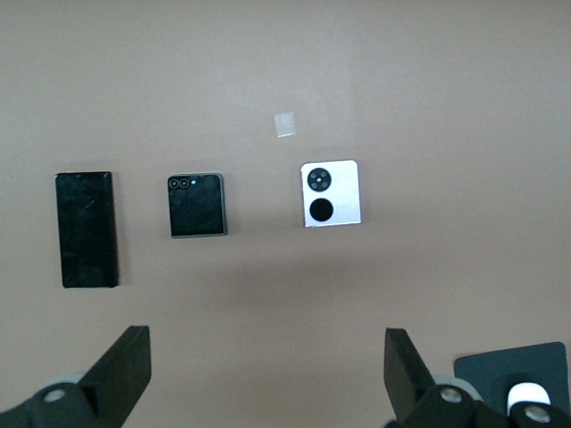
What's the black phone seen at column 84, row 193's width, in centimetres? 7.4 centimetres
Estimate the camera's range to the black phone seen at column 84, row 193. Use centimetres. 52.3 centimetres
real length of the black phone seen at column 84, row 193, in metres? 0.155 metres
